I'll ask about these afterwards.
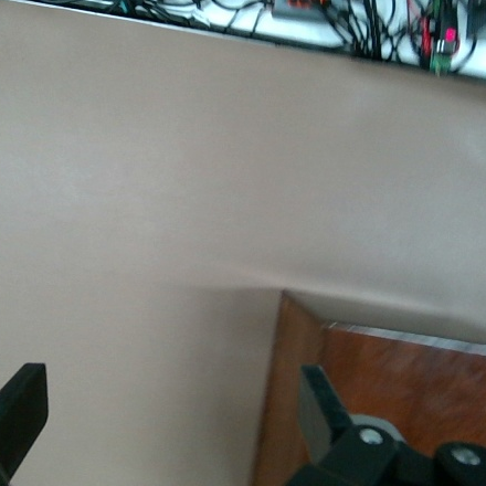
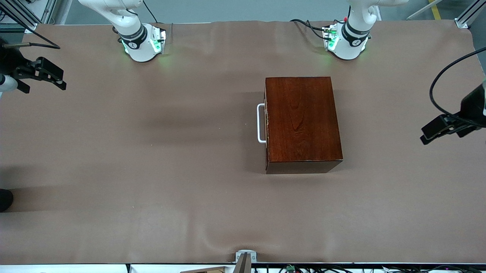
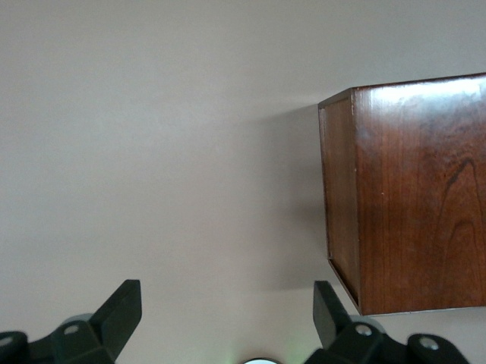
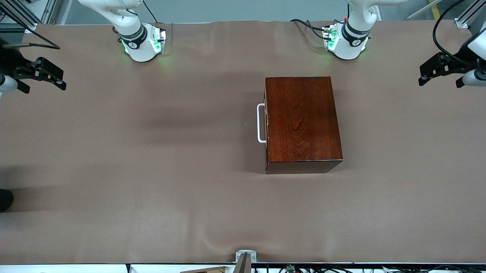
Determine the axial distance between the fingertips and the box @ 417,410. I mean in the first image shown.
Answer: It's 245 millimeters.
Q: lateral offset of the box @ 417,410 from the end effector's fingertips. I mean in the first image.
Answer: 226 millimeters right to line up with the box @ 417,410.
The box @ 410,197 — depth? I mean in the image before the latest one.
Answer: 419 millimeters from the camera.
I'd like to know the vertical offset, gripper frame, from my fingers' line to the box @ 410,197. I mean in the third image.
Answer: Shift 22 millimeters up to line up.
